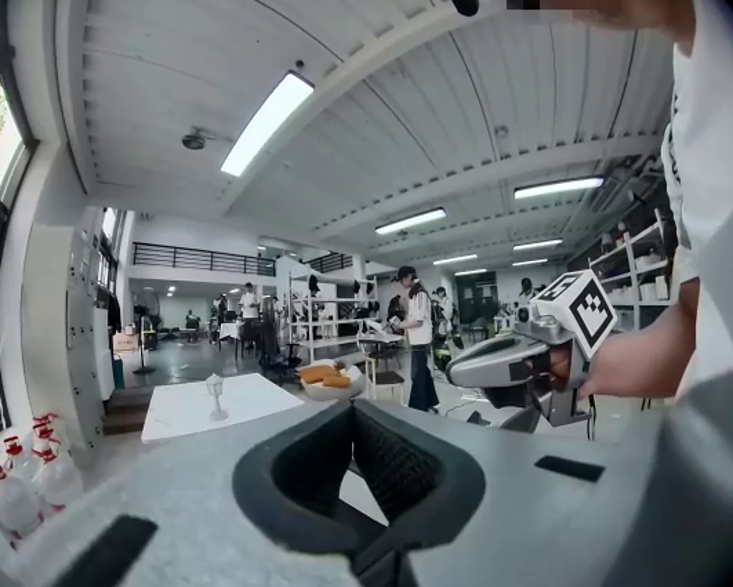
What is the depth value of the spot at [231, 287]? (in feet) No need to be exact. 14 feet, roughly.
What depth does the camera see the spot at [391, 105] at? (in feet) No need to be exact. 5 feet or so.
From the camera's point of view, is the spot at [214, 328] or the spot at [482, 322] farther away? The spot at [482, 322], by depth.
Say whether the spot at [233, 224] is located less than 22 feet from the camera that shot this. Yes
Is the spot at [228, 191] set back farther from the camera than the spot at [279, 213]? No
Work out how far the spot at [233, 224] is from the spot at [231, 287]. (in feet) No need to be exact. Roughly 6 feet in a straight line.
